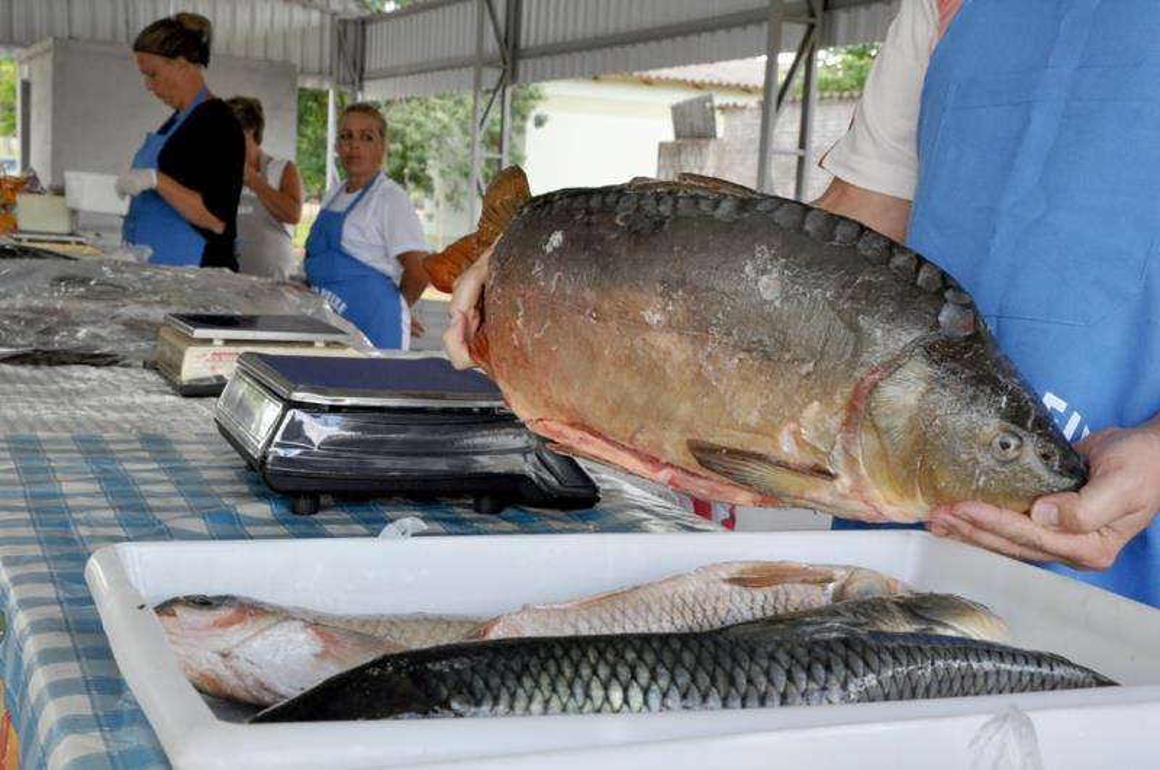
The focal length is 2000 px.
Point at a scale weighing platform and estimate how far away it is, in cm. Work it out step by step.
Location: (389, 434)
Edges: (218, 402), (595, 483)
Size in pixels = √((595 − 218)² + (483 − 402)²) = 386 px
Actual size ≈ 36.7 cm
Depth = focal length × actual size / size in pixels = 2000 × 36.7 / 386 = 190.2 cm
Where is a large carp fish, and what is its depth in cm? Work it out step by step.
Location: (751, 353)
Edges: (438, 254), (1082, 463)
Size in pixels = √((1082 − 438)² + (463 − 254)²) = 677 px
Actual size ≈ 50.2 cm
Depth = focal length × actual size / size in pixels = 2000 × 50.2 / 677 = 148.3 cm
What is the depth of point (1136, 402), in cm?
162.6
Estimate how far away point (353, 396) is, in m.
1.88
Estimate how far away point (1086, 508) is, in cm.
147.6
